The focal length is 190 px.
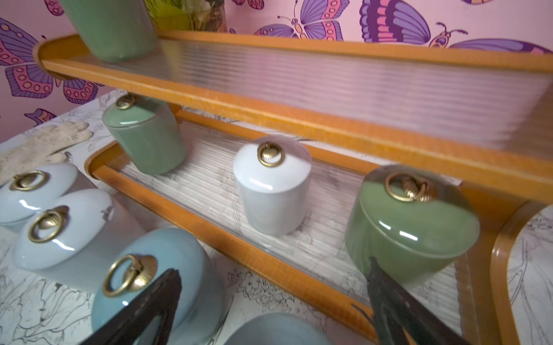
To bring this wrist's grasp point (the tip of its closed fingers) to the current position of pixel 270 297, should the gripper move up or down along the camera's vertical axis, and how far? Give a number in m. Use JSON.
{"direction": "down", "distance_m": 0.068}

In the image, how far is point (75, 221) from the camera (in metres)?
0.165

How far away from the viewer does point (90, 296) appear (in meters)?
0.205

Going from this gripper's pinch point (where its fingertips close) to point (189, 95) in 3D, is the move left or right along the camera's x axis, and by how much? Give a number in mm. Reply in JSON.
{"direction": "left", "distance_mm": 60}

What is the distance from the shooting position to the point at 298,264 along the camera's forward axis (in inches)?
8.37

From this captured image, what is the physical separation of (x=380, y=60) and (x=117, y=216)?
286 millimetres

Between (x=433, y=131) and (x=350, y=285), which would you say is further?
(x=350, y=285)

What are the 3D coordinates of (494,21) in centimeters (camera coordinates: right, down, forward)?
(42.7, -26.3, 37.0)

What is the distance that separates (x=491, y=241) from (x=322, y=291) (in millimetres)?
152

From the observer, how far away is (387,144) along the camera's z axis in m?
0.093

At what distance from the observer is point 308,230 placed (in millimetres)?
236

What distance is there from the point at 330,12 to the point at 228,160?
0.461 metres

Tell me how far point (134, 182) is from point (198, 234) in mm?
140

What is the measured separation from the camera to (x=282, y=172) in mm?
166

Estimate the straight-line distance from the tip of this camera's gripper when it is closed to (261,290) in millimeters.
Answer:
122

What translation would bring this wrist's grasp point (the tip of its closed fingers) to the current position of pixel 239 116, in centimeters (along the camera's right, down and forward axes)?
(-2.2, -8.4, 3.5)

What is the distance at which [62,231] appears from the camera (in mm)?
159

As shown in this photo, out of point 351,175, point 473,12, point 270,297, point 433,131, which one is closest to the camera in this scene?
point 433,131

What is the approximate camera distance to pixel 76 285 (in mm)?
182

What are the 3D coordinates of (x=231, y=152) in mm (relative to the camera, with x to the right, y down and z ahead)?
(-71, -28, 342)

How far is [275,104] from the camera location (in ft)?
0.420

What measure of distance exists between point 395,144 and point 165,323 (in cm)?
12.9

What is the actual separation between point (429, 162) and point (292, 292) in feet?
0.525

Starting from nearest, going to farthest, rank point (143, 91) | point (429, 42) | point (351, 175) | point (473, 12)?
1. point (143, 91)
2. point (351, 175)
3. point (473, 12)
4. point (429, 42)

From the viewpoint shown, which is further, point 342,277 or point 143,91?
point 342,277

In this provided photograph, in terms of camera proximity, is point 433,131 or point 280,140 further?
point 280,140

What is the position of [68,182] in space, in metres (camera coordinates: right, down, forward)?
(-0.215, 0.013, 0.205)
